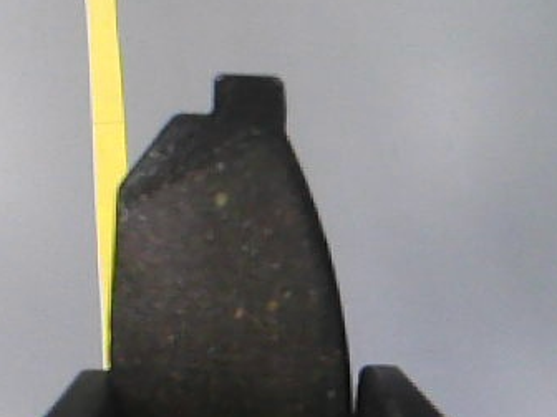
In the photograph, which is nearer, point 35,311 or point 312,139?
point 35,311

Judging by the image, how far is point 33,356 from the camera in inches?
43.19

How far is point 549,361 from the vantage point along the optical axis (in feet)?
3.885

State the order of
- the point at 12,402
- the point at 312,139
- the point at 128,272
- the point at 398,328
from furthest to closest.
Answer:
1. the point at 312,139
2. the point at 398,328
3. the point at 12,402
4. the point at 128,272

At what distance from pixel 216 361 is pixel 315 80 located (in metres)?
1.368

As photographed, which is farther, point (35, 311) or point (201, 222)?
point (35, 311)

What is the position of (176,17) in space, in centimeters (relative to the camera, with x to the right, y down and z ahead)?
(-18.9, -35.4, 151.2)

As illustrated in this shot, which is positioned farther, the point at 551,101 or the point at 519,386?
the point at 551,101

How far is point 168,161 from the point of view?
12.1 cm

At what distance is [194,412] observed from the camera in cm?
10.7

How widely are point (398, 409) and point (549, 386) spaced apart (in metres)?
1.143

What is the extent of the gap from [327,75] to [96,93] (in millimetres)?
406

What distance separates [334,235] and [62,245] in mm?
411

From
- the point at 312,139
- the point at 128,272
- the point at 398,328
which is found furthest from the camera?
the point at 312,139

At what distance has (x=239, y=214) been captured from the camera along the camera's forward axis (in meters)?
0.118

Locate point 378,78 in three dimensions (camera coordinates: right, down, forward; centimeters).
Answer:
(17.7, -23.2, 147.1)

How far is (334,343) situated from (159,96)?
1320 millimetres

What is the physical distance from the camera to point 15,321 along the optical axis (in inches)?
44.26

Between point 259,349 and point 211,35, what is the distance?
1426 mm

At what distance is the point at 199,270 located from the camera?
115mm

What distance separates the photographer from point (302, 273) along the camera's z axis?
11.4 cm

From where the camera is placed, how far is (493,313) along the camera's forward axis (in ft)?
3.994

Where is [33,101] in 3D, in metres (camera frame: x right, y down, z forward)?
(-0.410, -0.179, 1.360)
